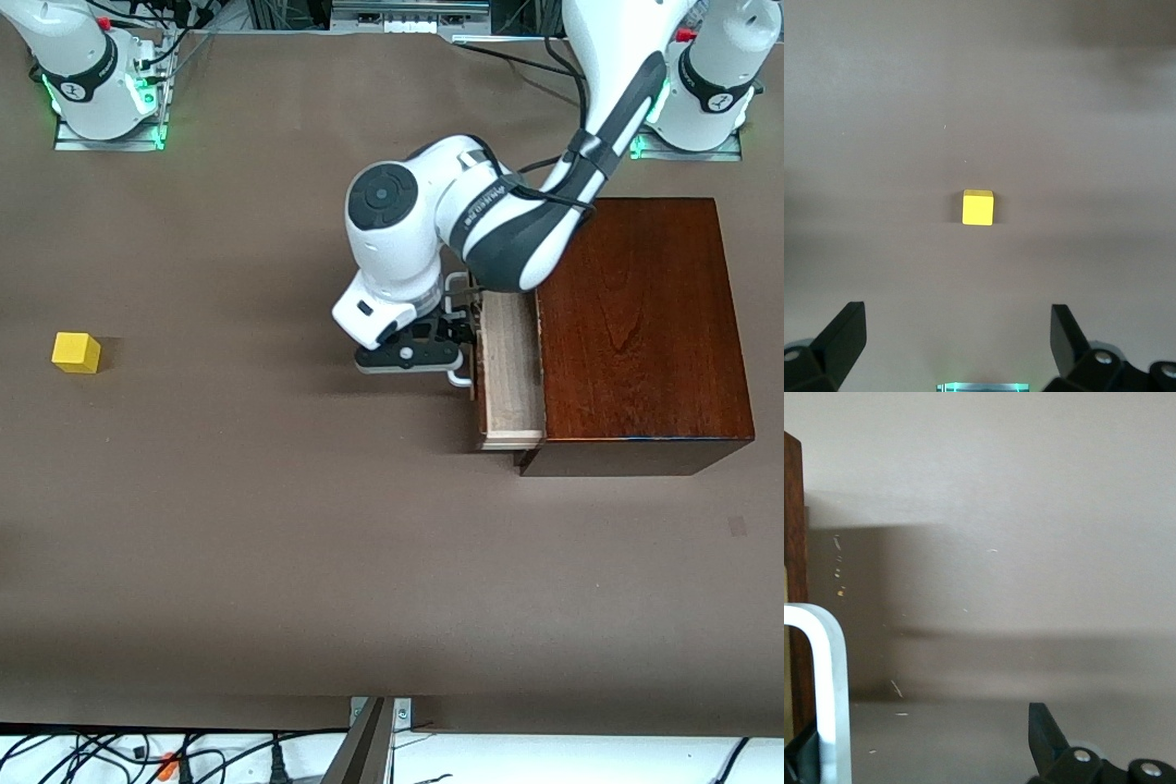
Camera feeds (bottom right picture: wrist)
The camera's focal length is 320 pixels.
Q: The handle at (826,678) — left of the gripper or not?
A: Yes
